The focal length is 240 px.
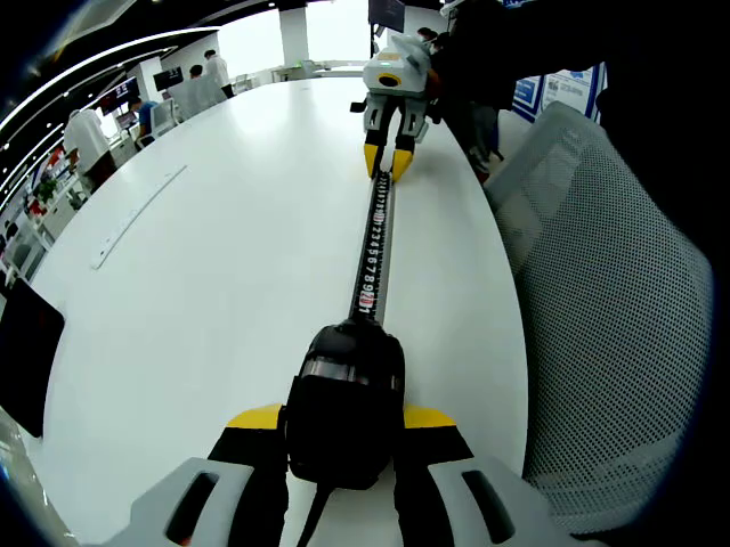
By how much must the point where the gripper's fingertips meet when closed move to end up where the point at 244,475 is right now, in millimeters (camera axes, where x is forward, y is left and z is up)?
(-68, 34, 6)

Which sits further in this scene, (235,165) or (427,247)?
(235,165)

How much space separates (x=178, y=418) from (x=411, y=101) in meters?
0.425

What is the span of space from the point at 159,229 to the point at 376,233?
31.7 centimetres

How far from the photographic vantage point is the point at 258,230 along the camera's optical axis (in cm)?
25.5

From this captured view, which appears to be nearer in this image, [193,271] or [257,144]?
[193,271]

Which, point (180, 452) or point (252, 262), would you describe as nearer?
point (180, 452)

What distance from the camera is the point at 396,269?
22.2cm

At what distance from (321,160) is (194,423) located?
385 millimetres

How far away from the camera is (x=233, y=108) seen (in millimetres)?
742

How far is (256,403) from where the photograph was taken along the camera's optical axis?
0.502ft

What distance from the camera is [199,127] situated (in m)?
0.629

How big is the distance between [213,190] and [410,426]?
394 mm

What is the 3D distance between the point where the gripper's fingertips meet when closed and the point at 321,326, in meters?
0.084

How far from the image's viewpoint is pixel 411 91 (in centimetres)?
22.6

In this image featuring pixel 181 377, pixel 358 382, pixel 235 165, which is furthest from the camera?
pixel 235 165

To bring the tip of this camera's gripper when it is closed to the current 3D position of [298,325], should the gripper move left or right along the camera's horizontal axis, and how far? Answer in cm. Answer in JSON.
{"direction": "left", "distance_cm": 4.8}

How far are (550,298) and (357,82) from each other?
1.360 m

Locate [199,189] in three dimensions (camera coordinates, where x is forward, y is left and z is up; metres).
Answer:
(0.325, 0.258, 0.164)

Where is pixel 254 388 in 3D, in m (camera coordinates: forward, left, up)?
(0.160, 0.073, -0.075)

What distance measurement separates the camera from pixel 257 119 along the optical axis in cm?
55.8

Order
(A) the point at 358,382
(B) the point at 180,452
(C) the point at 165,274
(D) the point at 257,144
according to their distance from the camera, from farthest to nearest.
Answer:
(D) the point at 257,144, (C) the point at 165,274, (B) the point at 180,452, (A) the point at 358,382

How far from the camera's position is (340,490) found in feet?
0.390

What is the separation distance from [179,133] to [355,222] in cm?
95.5

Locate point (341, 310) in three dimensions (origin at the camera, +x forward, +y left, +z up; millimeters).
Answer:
(198, 9, -19)

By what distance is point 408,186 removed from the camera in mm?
305

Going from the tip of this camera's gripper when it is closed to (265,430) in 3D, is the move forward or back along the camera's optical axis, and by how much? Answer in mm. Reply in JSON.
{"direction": "back", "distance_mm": 41}
